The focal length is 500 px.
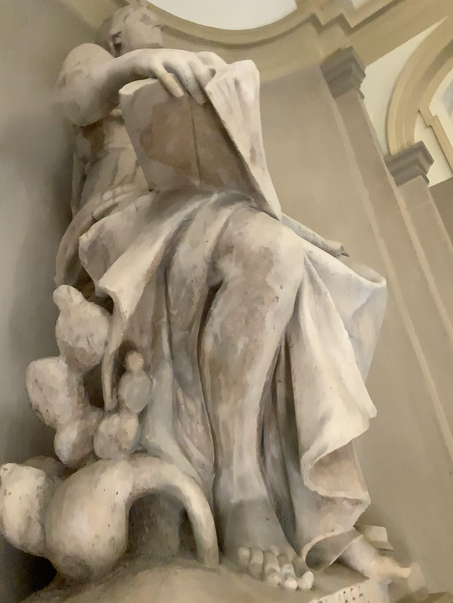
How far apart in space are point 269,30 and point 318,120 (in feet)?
3.18

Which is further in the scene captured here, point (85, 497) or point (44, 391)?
point (44, 391)

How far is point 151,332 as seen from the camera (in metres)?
1.58

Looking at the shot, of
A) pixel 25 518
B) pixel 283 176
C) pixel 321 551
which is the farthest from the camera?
pixel 283 176

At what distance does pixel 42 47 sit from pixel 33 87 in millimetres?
401

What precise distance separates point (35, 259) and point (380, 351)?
2048 mm

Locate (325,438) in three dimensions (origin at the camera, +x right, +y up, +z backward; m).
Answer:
(0.26, -0.37, -1.34)

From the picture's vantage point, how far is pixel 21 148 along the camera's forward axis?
8.16ft

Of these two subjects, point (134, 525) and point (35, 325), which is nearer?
point (134, 525)

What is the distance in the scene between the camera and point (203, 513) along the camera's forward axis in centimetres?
141

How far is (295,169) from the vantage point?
3.84 metres

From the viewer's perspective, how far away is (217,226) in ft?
4.86

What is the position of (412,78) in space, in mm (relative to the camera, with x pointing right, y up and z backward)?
(1493, 1791, -4062)

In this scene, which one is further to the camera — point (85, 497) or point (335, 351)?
point (335, 351)

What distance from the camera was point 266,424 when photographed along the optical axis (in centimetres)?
167

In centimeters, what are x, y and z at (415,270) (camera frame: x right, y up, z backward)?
(127, 20, -340)

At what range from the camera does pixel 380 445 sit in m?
2.93

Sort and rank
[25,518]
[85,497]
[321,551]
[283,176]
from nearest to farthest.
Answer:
1. [85,497]
2. [25,518]
3. [321,551]
4. [283,176]

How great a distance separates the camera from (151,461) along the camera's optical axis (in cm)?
146

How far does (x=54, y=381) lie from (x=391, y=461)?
2.11 metres

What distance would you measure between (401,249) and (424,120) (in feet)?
4.12

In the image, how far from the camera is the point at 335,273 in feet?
5.47

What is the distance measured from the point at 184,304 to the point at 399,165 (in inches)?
115
